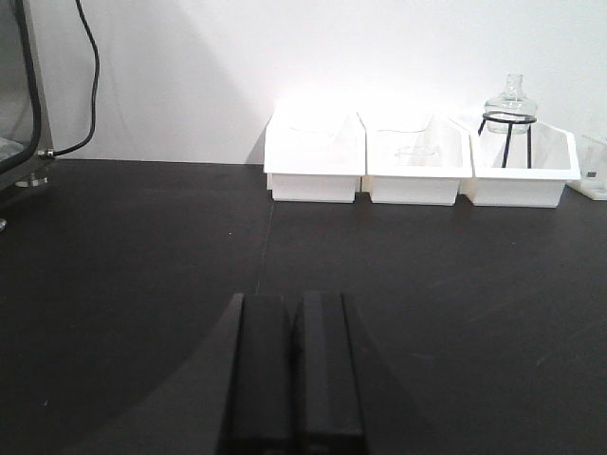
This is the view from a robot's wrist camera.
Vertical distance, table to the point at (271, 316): 20 cm.
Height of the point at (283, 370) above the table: 20 cm.
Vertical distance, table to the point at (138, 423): 21 cm.
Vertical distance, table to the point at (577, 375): 0 cm.
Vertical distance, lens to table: 26 cm.
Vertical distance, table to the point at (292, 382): 20 cm.
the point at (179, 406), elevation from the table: 21 cm.
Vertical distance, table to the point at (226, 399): 21 cm.
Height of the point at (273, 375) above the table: 20 cm.
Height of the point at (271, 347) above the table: 20 cm.
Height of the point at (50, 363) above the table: 0 cm.
